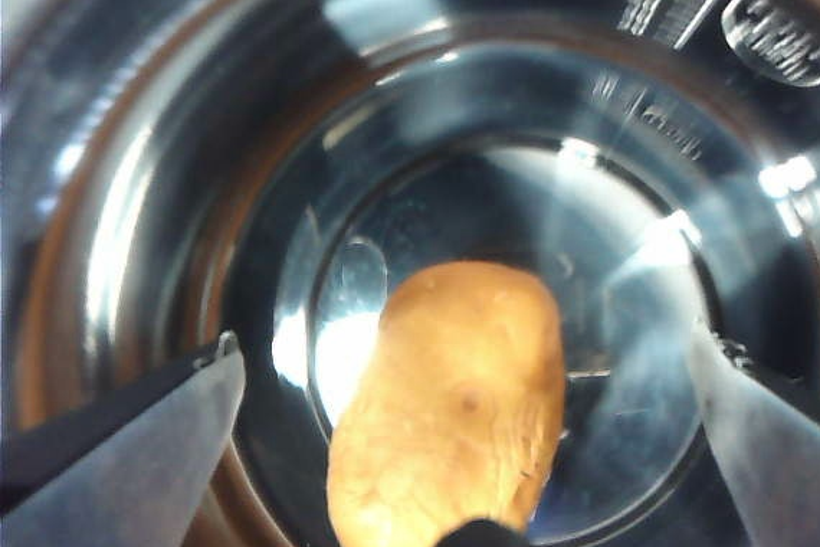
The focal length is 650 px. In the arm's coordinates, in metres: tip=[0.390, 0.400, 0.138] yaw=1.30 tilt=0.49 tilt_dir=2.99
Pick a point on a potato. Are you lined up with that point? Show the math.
Potato: at (453, 418)
Spot straight below the gripper: (474, 348)
Error right in the picture ≈ -0.005 m
Error up in the picture ≈ -0.016 m
Picture right, in the arm's axes = (cos(yaw), sin(yaw)) = (cos(1.30), sin(1.30)) = (0.267, 0.964)
Picture up, in the arm's axes = (-sin(yaw), cos(yaw)) = (-0.964, 0.267)
Move = error right · picture right + error up · picture up = -0.005 · (0.267, 0.964) + (-0.016) · (-0.964, 0.267) = (0.014, -0.009) m
Goal = tip + move = (0.390, 0.400) + (0.014, -0.009) = (0.404, 0.391) m
Distance to move = √(0.014² + (-0.009)²) = 0.017 m
Lined up (within 0.02 m)? 0.017 < 0.02, so yes
